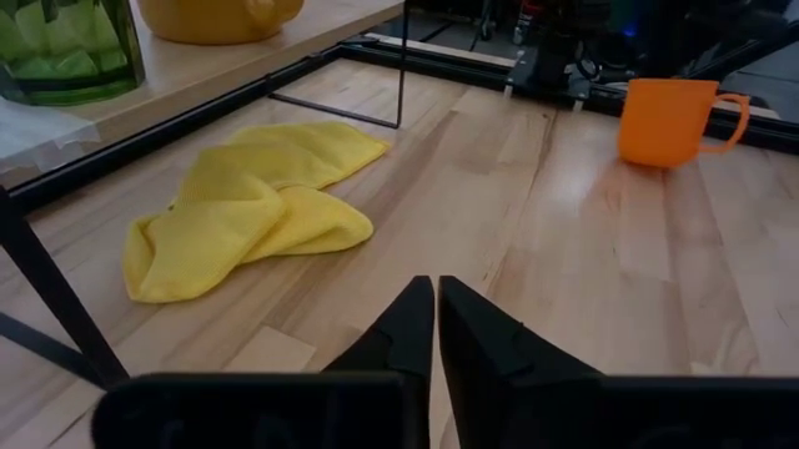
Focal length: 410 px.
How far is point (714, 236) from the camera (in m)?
0.397
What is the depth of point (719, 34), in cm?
39.2
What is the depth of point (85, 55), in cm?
18.5
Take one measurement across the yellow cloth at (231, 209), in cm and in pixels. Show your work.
Physical size ~ 22.7 cm
Edges: (126, 244), (361, 168)
Size in the image = sqrt((361 - 126)**2 + (244 - 168)**2) = 247 px
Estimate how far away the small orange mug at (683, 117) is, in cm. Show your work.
Physical size ~ 9.5 cm
Edges: (681, 163), (686, 80)
Size in the image = sqrt((686 - 681)**2 + (163 - 80)**2) = 83 px
Depth = focal length * physical size / size in the image = 410 * 9.5 / 83 = 46.9 cm
